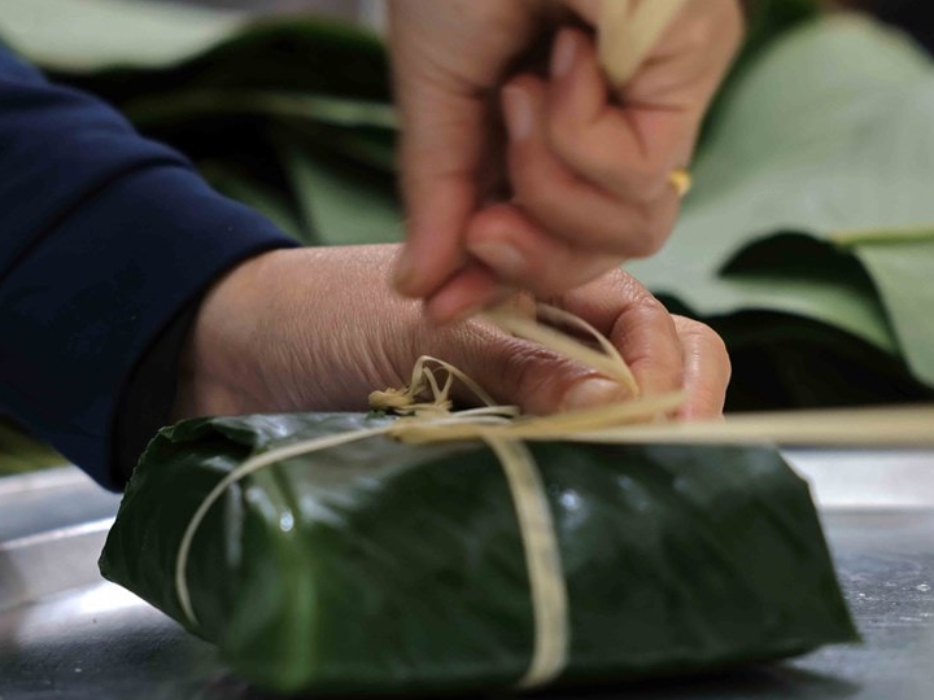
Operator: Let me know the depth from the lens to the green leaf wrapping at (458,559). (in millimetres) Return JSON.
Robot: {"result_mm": 633}
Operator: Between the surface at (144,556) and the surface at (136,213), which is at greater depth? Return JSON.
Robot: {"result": "surface at (136,213)"}
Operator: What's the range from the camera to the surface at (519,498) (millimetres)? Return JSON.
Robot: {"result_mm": 646}
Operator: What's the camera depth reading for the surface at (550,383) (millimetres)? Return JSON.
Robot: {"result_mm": 693}
